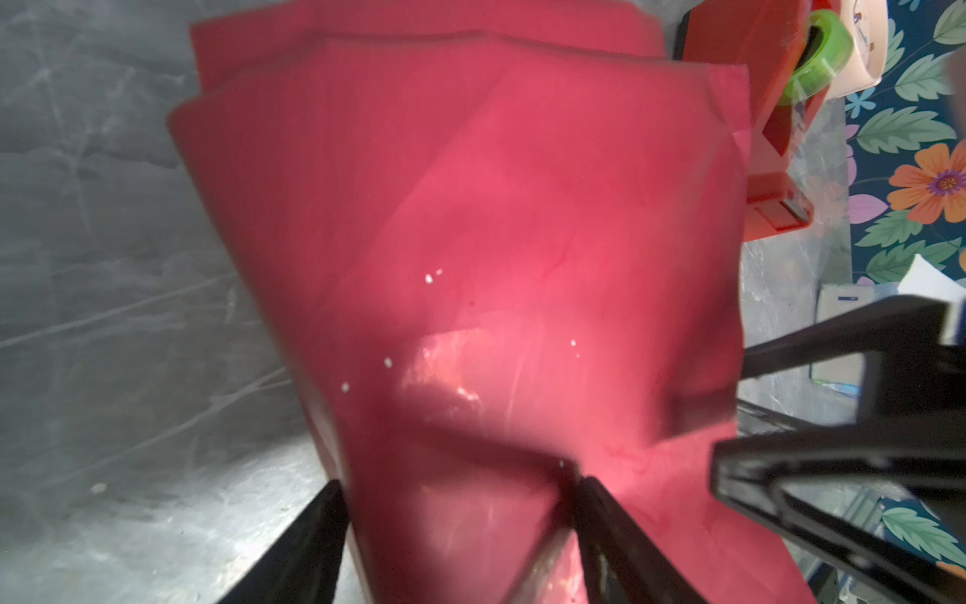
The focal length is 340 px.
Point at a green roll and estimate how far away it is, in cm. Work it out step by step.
Pixel: (830, 45)
Opposite edges: (802, 56), (842, 70)
Span in pixels = sqrt((842 - 802)^2 + (70 - 56)^2) = 42 px
Real span: about 2.3 cm
Depth = focal length * real span / span in pixels = 340 * 2.3 / 42 = 18.6 cm
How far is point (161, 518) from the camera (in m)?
0.107
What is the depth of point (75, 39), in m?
0.097
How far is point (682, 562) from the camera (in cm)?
10.9
